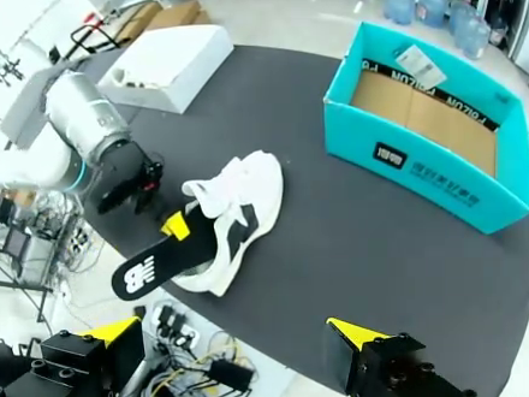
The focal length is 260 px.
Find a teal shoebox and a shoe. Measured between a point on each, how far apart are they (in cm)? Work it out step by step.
Teal shoebox: pixel (414, 114), depth ≈ 41.9 cm
Shoe: pixel (239, 199), depth ≈ 41.6 cm
Gap across the image ≈ 44.3 cm
Depth gap = 41.9 - 41.6 = 0.3 cm
Straight-line distance = sqrt(gap across the image^2 + depth gap^2) = sqrt(44.3^2 + 0.3^2) = 44.3 cm
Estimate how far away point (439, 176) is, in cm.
30.8
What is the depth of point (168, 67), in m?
0.563
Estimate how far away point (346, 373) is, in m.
0.088
